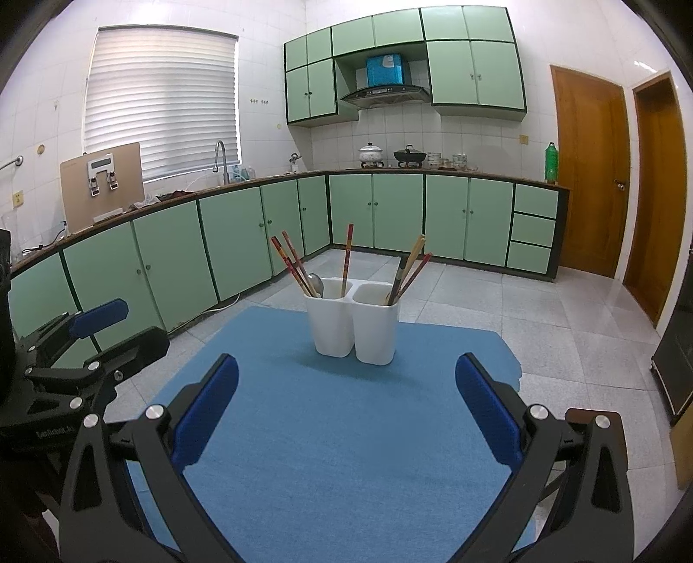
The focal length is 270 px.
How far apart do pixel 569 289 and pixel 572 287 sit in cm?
6.9

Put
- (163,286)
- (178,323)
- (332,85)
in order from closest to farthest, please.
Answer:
1. (163,286)
2. (178,323)
3. (332,85)

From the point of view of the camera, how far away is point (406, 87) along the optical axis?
5.662 ft

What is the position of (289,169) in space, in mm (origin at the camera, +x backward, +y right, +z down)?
(-2601, -626, -1207)

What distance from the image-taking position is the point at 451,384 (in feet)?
1.237

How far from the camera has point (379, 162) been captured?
2316 millimetres

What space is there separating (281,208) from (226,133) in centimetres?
92.8

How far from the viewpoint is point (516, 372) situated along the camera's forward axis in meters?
0.396

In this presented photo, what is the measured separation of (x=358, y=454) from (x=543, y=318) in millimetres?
1562

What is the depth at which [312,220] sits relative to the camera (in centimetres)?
231.7

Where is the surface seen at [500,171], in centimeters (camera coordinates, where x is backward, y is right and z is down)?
(-200.3, 141.5, -103.3)

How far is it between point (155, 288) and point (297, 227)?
1.251m

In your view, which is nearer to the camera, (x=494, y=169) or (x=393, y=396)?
(x=393, y=396)

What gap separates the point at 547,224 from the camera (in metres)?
1.556

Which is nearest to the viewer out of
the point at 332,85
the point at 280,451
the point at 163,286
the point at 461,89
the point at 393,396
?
the point at 280,451

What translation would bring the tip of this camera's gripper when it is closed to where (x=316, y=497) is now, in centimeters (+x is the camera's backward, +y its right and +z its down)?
(-9.8, -3.7, 20.6)

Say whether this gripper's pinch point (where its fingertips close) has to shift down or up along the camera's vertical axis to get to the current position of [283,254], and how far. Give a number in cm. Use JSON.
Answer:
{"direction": "up", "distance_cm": 8.1}

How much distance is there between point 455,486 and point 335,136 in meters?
3.102

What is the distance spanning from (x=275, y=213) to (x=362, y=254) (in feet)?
3.020

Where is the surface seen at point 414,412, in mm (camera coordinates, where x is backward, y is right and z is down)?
(-337, 94, 183)

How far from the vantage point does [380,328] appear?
394mm

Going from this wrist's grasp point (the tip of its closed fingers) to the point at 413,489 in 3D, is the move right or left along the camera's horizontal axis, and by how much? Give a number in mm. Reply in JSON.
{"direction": "right", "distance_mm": 74}

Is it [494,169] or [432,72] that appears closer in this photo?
[432,72]

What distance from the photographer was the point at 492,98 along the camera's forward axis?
1438 millimetres

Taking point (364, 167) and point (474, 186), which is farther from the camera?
point (364, 167)

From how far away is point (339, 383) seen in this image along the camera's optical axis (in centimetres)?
40.1

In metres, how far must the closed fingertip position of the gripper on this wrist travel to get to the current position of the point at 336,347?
0.325
